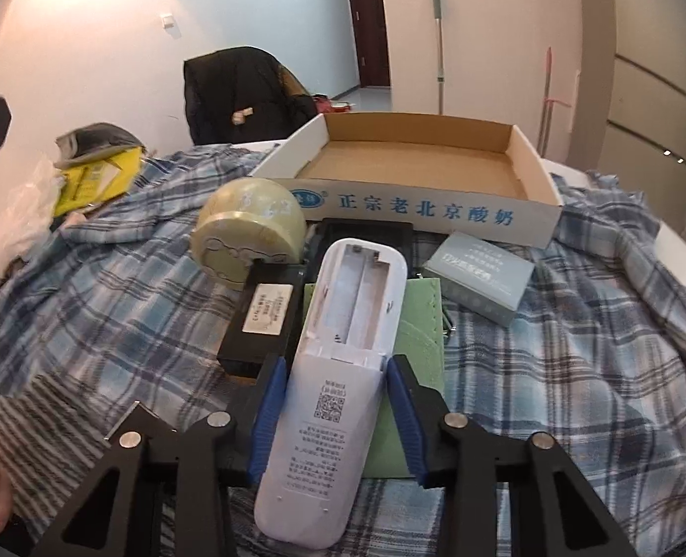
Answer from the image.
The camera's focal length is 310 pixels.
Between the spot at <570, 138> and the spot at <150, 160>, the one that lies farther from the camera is the spot at <570, 138>.
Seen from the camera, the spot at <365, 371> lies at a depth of 10.9 centimeters.
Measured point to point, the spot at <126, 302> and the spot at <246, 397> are 19.8 centimeters apart.
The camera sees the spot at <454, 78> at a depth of 115.6 centimeters.
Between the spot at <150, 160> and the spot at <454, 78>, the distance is 137.7 centimeters.
